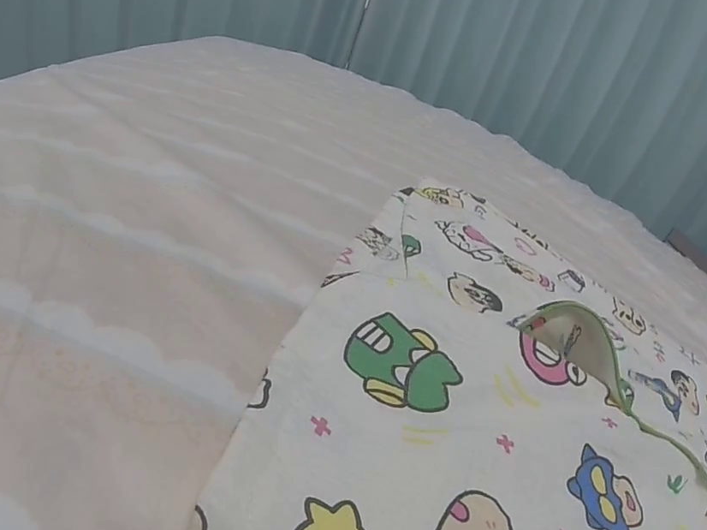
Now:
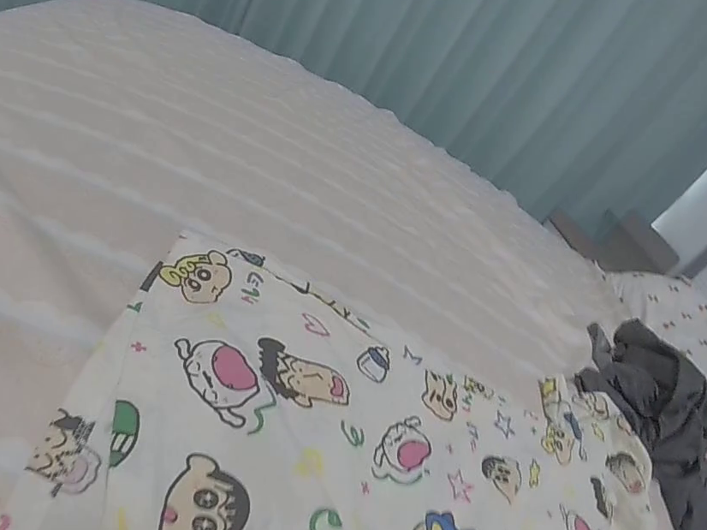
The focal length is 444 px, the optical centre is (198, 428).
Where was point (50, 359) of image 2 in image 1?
[289, 319]
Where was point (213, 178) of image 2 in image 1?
[384, 180]
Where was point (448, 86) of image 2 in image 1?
[555, 109]
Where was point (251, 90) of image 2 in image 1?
[382, 112]
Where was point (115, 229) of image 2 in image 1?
[313, 213]
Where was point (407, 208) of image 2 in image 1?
[556, 219]
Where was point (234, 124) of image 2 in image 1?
[382, 138]
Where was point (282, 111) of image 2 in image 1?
[417, 131]
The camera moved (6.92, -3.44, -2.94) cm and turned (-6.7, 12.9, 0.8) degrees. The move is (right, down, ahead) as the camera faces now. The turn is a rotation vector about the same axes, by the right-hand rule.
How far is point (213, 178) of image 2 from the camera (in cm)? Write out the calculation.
Match in image 1: (384, 180)
Lens distortion: too large to triangulate
Estimated depth ≈ 37.5 cm
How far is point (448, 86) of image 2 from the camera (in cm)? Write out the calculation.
Match in image 1: (555, 109)
Lens distortion: too large to triangulate
Estimated depth ≈ 101.5 cm
